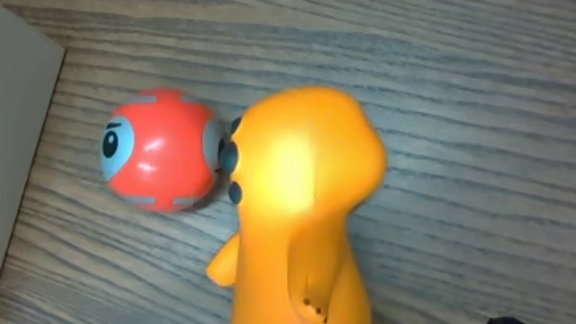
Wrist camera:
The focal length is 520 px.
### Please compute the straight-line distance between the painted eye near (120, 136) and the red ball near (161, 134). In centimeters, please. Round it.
2 cm

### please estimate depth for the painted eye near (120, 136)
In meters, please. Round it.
0.23 m

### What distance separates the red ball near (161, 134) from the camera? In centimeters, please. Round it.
23 cm

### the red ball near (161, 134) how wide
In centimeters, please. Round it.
5 cm

